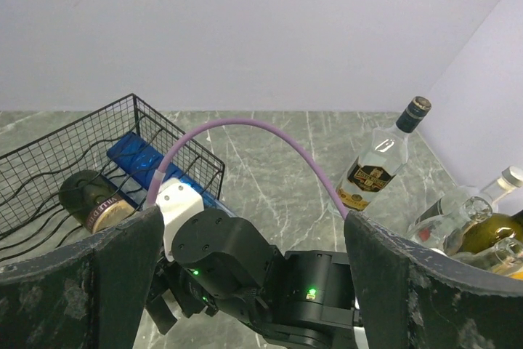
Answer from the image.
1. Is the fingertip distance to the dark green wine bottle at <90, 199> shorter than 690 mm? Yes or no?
yes
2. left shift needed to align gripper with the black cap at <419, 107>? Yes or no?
no
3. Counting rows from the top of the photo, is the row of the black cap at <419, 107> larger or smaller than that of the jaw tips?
smaller
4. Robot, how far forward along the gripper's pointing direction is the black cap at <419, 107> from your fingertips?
280 mm
